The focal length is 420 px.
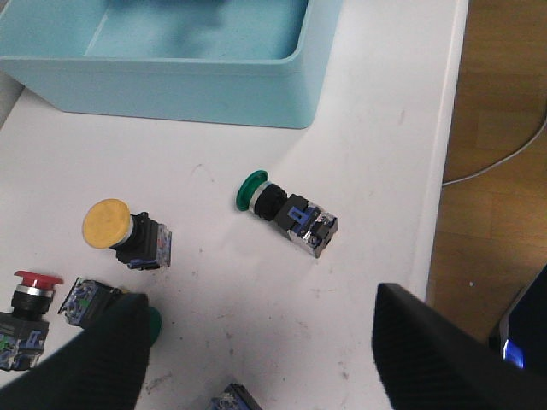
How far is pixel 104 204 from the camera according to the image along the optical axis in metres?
0.312

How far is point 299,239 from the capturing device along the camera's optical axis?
31.1 centimetres

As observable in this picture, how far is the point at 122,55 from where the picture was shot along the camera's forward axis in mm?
478

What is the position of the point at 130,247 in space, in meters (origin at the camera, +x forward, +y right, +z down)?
(0.319, -0.109, 0.046)

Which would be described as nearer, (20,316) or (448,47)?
(20,316)

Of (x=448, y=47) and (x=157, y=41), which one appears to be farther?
(x=157, y=41)

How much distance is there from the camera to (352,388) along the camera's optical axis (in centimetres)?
28.6

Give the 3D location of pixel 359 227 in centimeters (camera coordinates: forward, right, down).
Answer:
(33.0, 6.7, 3.3)

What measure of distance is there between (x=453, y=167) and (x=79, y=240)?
1.012 m

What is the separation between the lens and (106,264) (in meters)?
0.373

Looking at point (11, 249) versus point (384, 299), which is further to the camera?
point (11, 249)

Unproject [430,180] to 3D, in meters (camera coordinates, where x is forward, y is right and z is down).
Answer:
(0.330, 0.123, -0.004)

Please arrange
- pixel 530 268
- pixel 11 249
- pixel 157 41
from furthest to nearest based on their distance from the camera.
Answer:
pixel 530 268
pixel 157 41
pixel 11 249

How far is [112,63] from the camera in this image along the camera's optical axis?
342 mm

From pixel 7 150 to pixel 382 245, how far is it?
0.405 m

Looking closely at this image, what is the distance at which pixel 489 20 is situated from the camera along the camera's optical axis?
50.89 inches

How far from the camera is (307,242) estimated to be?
0.993ft

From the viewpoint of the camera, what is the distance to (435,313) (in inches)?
3.57

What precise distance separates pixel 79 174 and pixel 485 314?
95.1cm

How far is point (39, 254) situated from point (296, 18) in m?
0.338

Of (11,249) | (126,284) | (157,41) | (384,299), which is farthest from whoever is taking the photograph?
(157,41)

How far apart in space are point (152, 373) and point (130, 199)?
156mm

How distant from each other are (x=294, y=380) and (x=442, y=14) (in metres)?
0.337
